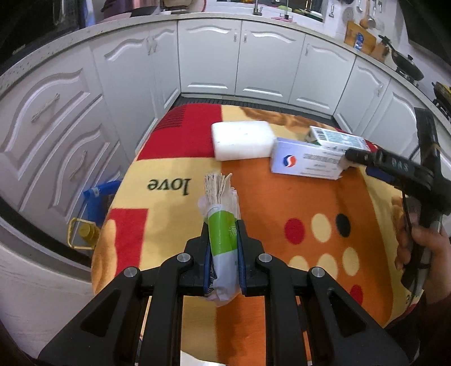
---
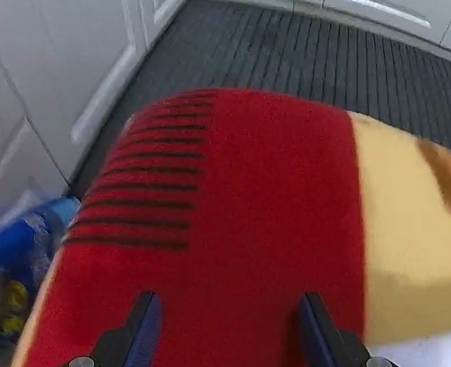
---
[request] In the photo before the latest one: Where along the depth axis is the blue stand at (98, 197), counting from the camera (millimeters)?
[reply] 445 mm
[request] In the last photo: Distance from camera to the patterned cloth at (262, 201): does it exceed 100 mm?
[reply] yes
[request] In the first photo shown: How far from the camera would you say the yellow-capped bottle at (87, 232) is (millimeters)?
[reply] 322 mm
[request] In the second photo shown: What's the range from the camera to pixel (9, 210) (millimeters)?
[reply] 481 mm
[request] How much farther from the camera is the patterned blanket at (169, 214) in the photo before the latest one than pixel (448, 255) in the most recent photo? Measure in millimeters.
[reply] 64 mm
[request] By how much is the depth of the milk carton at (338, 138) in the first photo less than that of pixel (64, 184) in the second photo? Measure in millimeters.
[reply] 439 mm
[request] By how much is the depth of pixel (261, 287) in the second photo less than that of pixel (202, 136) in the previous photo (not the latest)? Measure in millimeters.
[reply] 151 mm
